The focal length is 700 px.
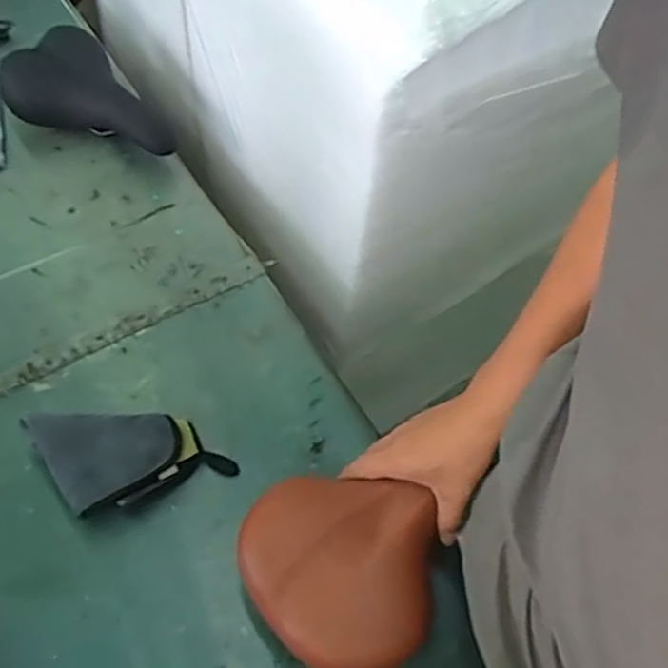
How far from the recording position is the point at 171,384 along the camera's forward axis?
801mm

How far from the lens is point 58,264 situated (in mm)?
888

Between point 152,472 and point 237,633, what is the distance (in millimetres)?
178

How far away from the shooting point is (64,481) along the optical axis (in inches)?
27.67

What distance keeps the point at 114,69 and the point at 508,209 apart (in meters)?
0.60

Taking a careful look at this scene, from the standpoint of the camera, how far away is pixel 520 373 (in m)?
0.56

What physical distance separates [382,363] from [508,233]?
0.29 m

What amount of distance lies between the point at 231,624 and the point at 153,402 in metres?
0.26

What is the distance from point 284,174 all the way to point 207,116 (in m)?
0.14

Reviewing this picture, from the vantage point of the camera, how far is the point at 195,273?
0.87m

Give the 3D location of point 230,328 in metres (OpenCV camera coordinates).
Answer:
(-0.124, -0.006, 0.838)

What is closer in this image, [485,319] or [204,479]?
[204,479]

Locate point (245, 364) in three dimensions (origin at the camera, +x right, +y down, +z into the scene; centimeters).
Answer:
(-10.5, 3.6, 81.8)

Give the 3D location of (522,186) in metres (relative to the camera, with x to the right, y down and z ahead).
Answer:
(0.255, -0.198, 0.937)

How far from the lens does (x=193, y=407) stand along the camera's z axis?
79.3 cm

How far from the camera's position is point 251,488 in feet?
2.45

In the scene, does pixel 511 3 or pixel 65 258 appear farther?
pixel 65 258

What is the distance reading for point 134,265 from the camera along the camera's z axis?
0.89 metres

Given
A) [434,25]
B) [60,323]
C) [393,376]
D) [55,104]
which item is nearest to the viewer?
[434,25]

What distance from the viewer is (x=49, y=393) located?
0.79 m

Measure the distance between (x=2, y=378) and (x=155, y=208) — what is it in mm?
291

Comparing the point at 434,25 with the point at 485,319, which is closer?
the point at 434,25

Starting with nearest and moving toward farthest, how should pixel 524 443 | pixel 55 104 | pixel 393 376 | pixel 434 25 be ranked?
pixel 524 443
pixel 434 25
pixel 55 104
pixel 393 376
